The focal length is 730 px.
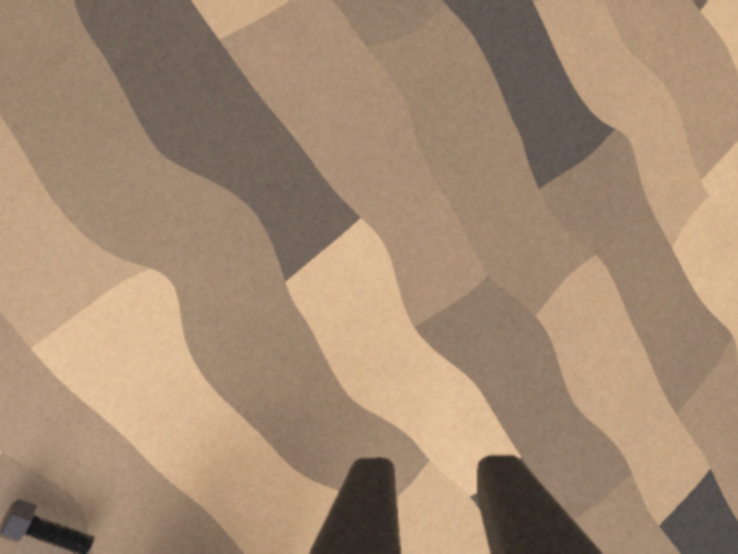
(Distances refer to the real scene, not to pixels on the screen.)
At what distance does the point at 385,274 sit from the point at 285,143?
2.72 inches

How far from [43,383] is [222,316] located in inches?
2.68

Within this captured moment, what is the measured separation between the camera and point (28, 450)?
0.265 m

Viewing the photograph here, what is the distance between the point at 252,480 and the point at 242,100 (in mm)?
152

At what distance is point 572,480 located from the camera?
1.186 ft

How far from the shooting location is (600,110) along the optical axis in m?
0.349

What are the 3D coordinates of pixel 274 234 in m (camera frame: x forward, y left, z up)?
(0.293, 0.038, 0.017)

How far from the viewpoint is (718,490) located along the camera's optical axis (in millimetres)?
401

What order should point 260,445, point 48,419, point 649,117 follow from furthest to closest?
1. point 649,117
2. point 260,445
3. point 48,419

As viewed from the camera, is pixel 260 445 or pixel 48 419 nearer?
pixel 48 419

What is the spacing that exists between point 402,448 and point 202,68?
17.9 centimetres

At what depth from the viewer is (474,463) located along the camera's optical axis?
0.339 metres

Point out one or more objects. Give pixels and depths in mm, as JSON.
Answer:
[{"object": "bolt", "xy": [42, 530], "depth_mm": 261}]

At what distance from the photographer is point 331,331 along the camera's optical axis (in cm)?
30.6

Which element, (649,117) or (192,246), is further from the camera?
(649,117)

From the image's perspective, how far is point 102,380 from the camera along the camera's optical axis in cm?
27.3

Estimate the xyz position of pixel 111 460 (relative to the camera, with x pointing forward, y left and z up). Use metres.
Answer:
(0.276, 0.097, -0.069)

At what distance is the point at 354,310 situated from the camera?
309 mm
